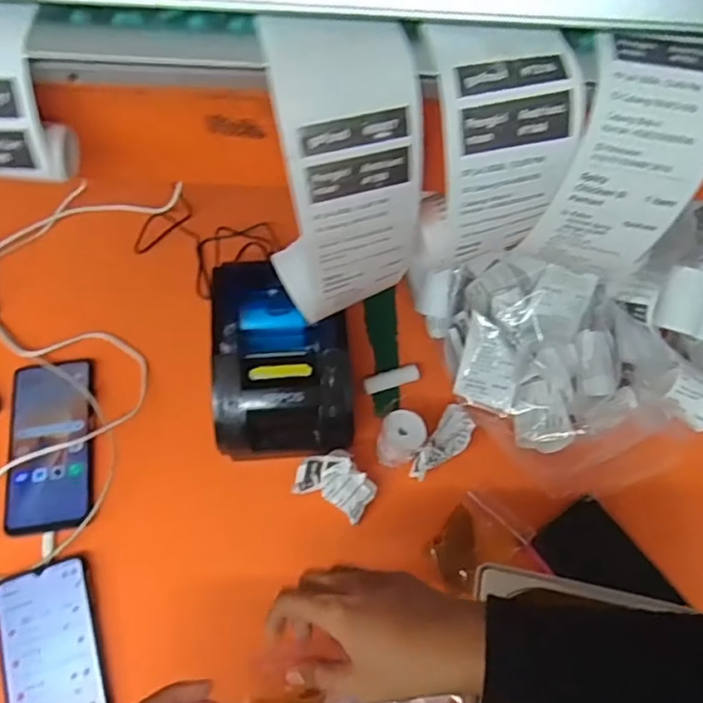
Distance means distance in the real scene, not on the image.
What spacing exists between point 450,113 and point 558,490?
43.2cm

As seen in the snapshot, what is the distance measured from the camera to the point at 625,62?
242mm

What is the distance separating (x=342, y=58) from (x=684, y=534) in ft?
1.791

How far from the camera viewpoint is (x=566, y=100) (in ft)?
0.785

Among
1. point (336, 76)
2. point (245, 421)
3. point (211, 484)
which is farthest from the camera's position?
point (211, 484)

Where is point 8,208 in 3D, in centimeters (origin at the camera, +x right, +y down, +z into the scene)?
(-38.0, -15.8, 66.9)

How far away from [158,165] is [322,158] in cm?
53.4

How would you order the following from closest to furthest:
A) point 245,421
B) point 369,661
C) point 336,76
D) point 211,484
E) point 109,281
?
point 336,76 → point 369,661 → point 245,421 → point 211,484 → point 109,281

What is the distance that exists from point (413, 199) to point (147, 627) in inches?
17.70

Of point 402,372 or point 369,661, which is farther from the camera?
point 402,372

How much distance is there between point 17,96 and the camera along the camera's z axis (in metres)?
0.231

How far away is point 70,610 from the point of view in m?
0.506

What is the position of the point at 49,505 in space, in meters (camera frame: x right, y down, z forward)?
(-0.274, 0.140, 0.548)

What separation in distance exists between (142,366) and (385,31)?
0.466 metres

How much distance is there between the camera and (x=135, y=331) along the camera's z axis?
64.1cm

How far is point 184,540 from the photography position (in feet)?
1.861

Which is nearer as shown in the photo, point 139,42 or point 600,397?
point 139,42

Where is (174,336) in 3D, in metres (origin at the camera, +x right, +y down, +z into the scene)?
(-0.189, -0.015, 0.642)

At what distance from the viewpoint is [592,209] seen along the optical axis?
273mm

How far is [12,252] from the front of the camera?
66.8 cm

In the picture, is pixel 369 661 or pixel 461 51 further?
pixel 369 661

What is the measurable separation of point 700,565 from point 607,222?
43.9 centimetres

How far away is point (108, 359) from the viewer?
62.0 cm
